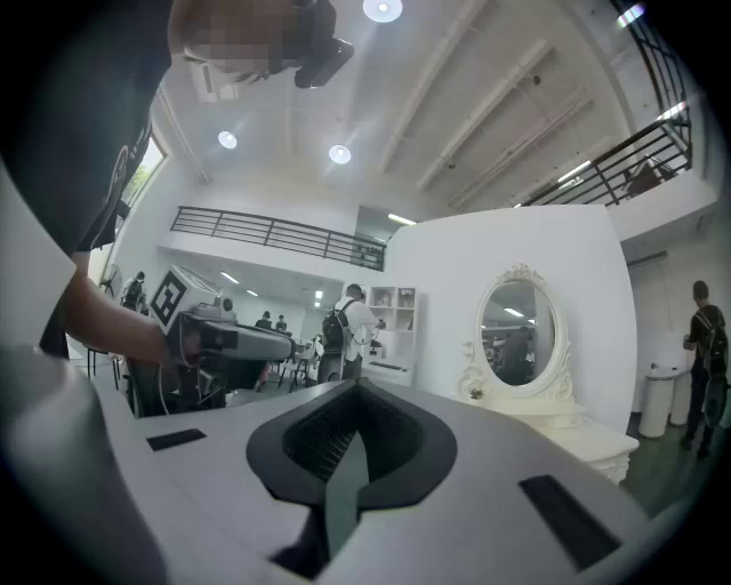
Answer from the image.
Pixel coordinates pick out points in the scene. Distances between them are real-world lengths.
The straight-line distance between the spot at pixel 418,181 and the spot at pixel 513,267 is 3.21 meters.
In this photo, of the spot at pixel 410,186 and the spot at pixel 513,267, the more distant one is the spot at pixel 410,186.
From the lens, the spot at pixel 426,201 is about 3.30 meters away.
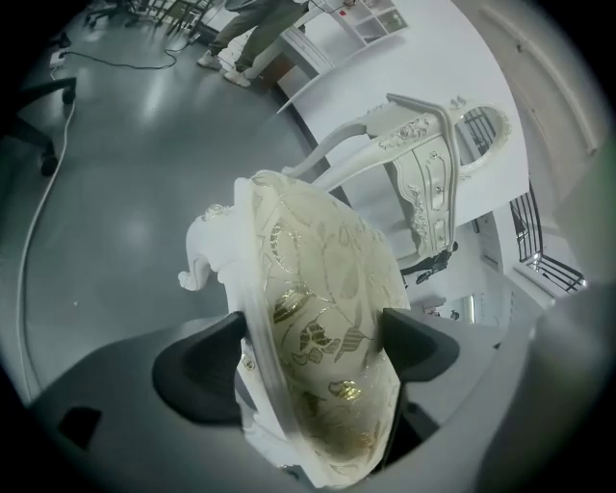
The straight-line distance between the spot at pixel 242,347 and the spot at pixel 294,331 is 0.03 meters.
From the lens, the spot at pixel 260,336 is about 0.06 meters away.
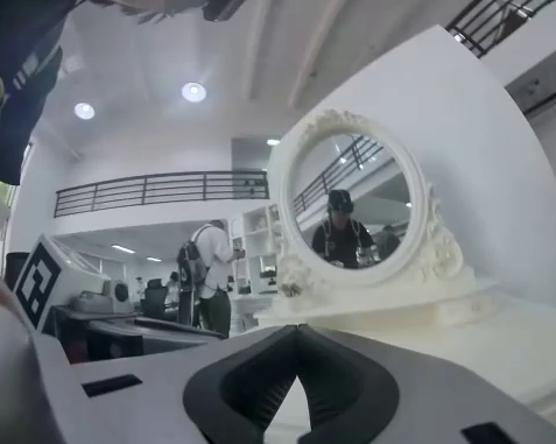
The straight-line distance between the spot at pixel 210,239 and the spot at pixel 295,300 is 1.45 meters.
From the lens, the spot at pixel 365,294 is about 0.54 meters away.
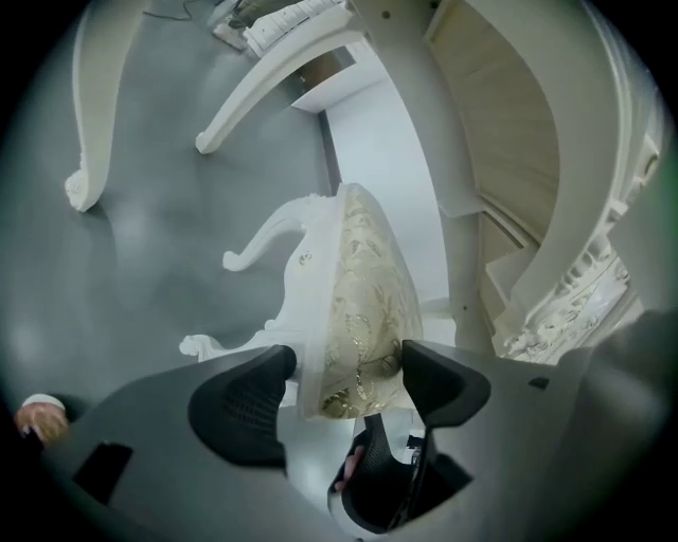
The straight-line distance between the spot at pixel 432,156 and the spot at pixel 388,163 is 0.87 meters.
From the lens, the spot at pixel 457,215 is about 0.28 meters away.
